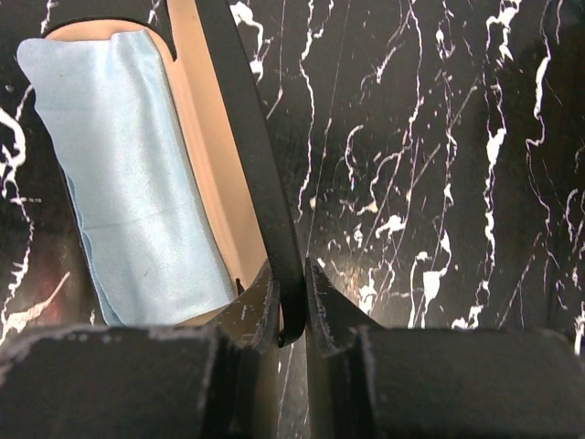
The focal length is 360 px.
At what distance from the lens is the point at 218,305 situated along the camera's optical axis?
171 millimetres

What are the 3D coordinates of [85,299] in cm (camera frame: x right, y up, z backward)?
(-10.3, -3.7, -17.4)

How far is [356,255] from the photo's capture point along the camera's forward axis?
21.9cm

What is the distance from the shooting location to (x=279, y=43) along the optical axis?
20.5cm

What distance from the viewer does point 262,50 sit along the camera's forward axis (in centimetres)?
20.2

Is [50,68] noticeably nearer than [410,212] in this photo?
Yes

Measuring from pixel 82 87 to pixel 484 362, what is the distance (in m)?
0.194

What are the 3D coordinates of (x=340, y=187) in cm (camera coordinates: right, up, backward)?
(2.7, 2.1, -21.6)

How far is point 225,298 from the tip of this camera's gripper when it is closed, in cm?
4.2

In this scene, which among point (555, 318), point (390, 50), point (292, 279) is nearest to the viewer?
point (292, 279)

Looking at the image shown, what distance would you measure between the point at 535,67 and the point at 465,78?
0.067 metres

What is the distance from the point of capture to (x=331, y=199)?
0.702 ft

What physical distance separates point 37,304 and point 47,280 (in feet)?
0.039

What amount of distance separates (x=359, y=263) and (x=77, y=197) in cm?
15.6

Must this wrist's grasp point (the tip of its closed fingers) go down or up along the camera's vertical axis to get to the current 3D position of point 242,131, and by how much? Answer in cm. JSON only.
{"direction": "up", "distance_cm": 4.9}

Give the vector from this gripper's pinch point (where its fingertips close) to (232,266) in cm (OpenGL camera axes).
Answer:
(-2.8, -0.1, -2.0)

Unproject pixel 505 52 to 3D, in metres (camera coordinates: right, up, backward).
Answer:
(0.151, 0.124, -0.256)

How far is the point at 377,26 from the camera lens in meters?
0.225

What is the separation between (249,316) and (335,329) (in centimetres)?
2.2

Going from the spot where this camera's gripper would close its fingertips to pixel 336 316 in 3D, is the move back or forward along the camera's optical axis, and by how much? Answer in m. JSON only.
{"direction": "back", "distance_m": 0.063}

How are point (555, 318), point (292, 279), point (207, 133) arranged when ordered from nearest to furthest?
point (292, 279) < point (207, 133) < point (555, 318)

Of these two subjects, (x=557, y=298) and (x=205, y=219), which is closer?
(x=205, y=219)

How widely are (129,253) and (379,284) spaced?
0.473ft

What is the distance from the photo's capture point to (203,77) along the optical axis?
0.157 metres

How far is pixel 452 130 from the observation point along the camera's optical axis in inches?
9.51

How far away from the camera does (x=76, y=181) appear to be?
16.8cm

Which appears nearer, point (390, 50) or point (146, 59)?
point (146, 59)
